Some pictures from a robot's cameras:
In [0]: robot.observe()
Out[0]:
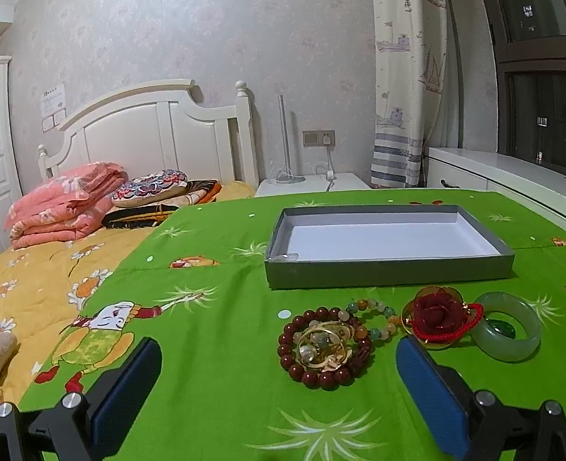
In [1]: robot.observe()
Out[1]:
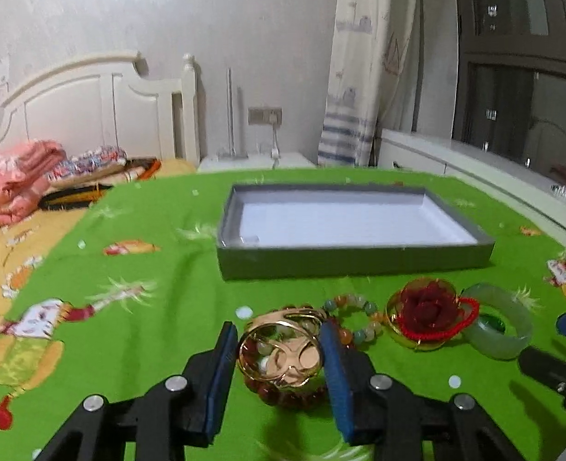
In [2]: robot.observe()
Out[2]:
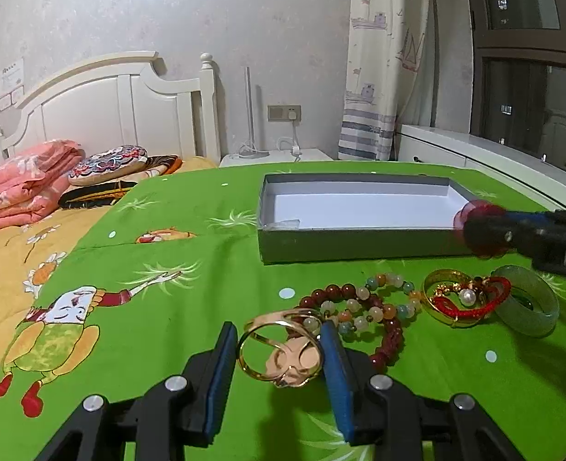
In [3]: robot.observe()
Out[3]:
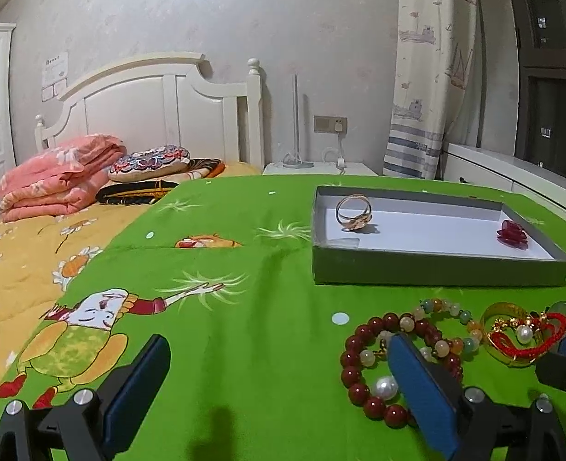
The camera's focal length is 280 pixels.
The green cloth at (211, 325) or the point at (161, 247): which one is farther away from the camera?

point at (161, 247)

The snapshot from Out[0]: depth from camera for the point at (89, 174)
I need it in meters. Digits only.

1.21

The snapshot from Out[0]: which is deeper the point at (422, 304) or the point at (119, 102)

point at (119, 102)

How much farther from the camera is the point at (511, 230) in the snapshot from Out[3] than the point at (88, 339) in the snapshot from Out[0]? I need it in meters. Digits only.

0.04

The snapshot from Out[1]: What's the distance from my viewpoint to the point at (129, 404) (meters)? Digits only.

0.06

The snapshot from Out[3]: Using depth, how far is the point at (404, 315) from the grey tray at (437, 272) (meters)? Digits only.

0.06

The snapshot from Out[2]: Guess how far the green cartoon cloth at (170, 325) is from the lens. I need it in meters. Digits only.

0.18

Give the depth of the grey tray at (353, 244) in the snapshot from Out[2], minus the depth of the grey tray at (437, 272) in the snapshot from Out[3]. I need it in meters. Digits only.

0.03

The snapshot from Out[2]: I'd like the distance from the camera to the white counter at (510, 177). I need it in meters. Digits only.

0.49

